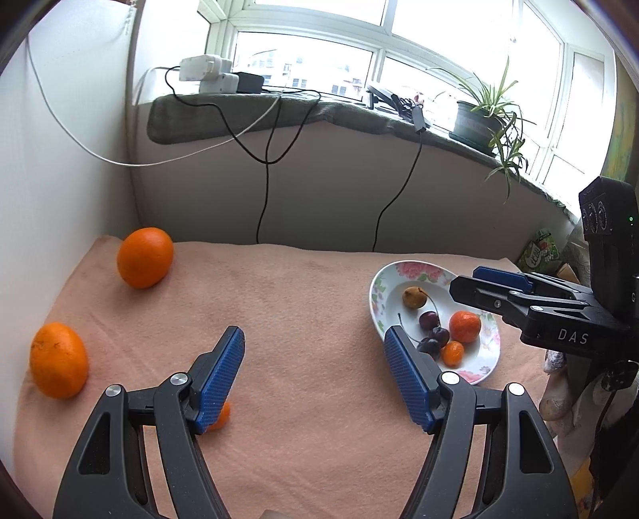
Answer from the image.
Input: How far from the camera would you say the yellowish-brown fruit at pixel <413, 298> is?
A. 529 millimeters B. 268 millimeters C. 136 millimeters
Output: B
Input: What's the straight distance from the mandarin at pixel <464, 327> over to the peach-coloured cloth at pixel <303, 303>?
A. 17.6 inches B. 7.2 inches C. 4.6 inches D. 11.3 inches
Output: B
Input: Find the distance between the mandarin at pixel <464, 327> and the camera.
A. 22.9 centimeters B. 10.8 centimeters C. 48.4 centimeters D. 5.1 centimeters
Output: A
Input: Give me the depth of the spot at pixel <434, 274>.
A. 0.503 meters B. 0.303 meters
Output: B
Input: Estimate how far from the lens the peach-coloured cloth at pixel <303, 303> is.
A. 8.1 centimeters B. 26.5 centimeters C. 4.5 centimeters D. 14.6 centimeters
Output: B
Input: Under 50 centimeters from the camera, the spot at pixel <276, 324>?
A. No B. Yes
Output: B
